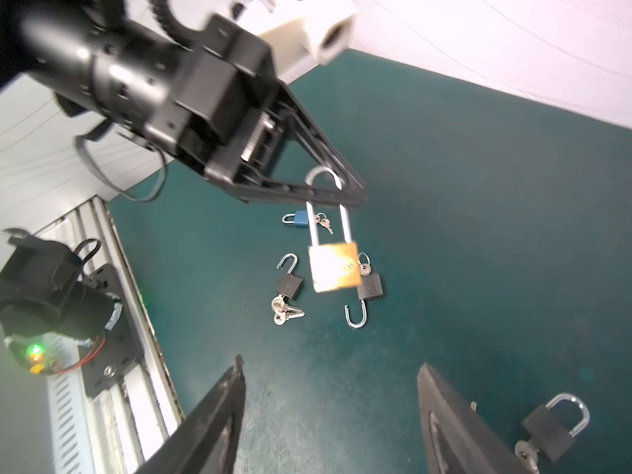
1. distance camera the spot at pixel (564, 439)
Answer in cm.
22.2
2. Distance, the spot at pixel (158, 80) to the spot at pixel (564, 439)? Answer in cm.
38.9
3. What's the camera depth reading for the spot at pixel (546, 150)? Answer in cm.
40.0
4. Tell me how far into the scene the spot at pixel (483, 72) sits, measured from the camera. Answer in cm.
51.6
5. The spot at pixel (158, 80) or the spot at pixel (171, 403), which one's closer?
spot at pixel (158, 80)
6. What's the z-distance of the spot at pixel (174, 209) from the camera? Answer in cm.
53.0
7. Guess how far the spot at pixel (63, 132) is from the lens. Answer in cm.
52.6
